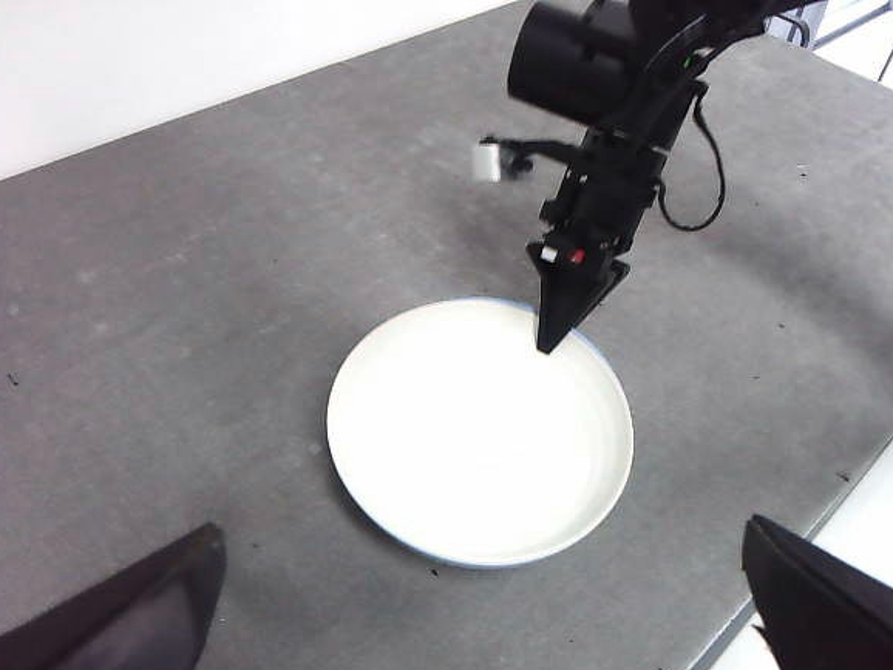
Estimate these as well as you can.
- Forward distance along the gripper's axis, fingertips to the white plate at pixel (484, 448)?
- The white plate at pixel (484, 448) is 35 centimetres ahead.
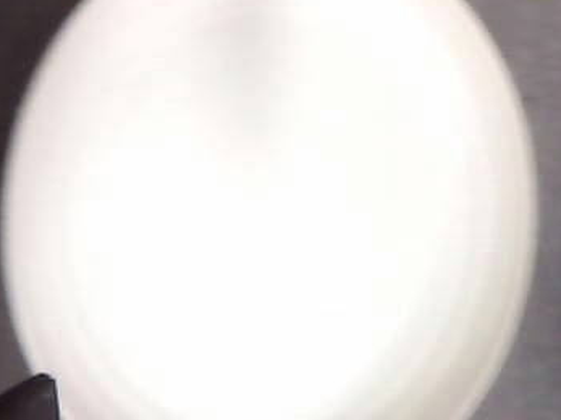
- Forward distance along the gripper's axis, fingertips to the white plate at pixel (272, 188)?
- The white plate at pixel (272, 188) is 15 centimetres ahead.
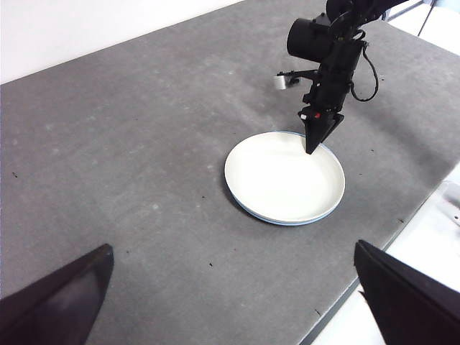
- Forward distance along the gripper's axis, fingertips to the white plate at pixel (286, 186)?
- The white plate at pixel (286, 186) is 41 centimetres ahead.
